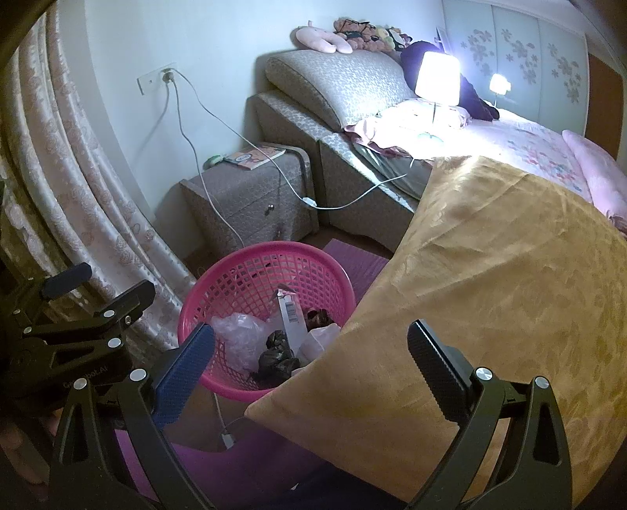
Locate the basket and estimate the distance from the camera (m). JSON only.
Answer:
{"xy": [242, 271], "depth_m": 0.329}

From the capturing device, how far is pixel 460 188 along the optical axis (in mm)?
257

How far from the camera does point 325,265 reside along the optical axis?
0.287 meters

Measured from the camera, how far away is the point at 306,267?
0.317 metres

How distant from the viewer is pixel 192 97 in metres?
0.756

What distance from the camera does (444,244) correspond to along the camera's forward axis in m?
0.198

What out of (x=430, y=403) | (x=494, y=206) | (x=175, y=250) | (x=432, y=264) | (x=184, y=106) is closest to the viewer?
(x=430, y=403)

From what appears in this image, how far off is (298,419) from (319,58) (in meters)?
1.254

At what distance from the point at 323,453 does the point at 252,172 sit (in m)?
0.866

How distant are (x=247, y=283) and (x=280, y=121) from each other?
857 millimetres

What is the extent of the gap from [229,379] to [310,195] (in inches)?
34.09

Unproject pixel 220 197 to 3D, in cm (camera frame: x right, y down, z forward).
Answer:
(-30.4, -20.0, 74.5)

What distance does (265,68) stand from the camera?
2.861 feet

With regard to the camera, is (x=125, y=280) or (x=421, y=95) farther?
(x=421, y=95)

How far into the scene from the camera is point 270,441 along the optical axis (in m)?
0.225

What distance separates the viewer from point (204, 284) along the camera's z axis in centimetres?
29.5

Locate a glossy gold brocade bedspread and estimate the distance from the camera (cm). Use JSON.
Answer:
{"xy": [489, 282], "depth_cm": 16.2}

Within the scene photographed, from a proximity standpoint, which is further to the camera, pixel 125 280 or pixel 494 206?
pixel 125 280

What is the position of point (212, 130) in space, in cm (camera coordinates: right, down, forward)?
(-44.1, -57.1, 90.7)
